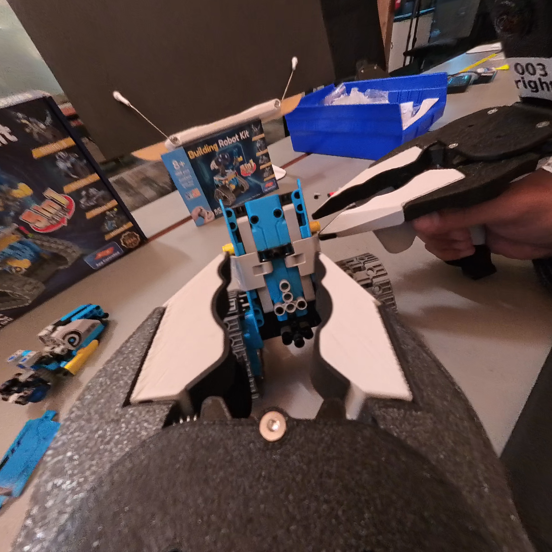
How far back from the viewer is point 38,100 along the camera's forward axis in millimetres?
265

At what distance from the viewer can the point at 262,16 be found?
14.91 inches

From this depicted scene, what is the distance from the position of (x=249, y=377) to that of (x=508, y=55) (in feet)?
0.896

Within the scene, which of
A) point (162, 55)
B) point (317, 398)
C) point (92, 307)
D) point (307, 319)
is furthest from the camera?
point (162, 55)

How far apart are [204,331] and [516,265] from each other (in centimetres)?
32.7

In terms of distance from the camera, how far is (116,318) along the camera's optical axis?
309 mm

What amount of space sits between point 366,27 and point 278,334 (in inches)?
69.01

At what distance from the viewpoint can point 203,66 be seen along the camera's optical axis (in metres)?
0.364

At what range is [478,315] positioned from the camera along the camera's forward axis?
216mm

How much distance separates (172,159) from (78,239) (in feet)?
0.626

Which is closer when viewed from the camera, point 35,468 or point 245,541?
point 245,541

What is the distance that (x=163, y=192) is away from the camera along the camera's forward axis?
2.461m

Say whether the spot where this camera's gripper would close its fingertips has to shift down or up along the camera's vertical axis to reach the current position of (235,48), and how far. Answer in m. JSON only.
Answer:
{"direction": "up", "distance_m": 0.353}

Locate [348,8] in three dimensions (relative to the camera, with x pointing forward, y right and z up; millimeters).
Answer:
(1134, 354, 1310)

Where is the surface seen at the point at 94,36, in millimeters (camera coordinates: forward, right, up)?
(312, -244, 323)

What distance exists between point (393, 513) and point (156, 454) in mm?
45

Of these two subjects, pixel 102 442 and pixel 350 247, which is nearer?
pixel 102 442

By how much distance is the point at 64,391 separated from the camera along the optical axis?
0.806ft

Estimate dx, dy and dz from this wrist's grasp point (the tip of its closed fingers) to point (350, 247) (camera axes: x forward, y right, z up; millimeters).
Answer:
(163, 102, 24)

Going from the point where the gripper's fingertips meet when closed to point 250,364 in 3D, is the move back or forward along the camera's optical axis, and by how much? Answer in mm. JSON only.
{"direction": "forward", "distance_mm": 24}

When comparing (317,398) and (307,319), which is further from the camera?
(317,398)

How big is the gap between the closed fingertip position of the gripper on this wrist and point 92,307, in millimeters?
266

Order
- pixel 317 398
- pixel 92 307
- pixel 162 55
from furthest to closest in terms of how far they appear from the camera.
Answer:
1. pixel 162 55
2. pixel 92 307
3. pixel 317 398

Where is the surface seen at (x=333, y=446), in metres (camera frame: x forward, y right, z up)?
(0.048, 0.012, -0.036)

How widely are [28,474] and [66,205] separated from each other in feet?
1.015

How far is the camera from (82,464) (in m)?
0.049

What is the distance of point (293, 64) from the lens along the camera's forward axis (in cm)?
40.7
